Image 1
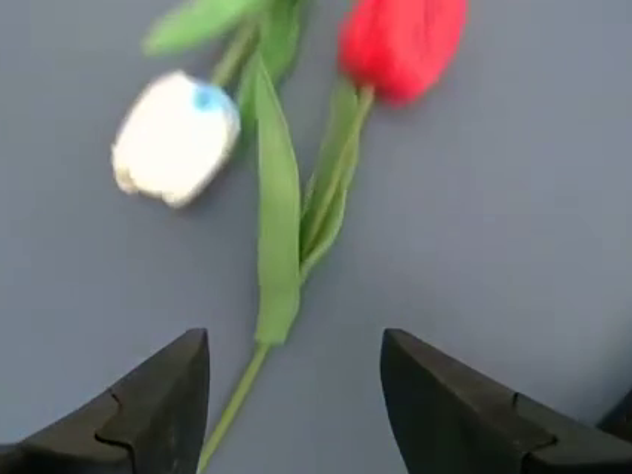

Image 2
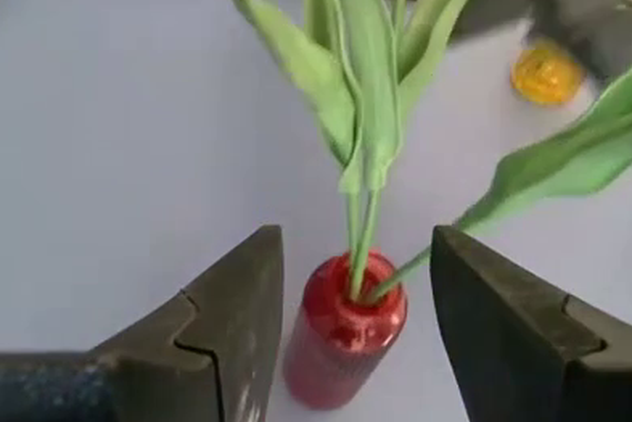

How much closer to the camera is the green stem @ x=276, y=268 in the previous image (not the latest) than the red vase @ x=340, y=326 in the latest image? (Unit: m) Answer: 0.04 metres
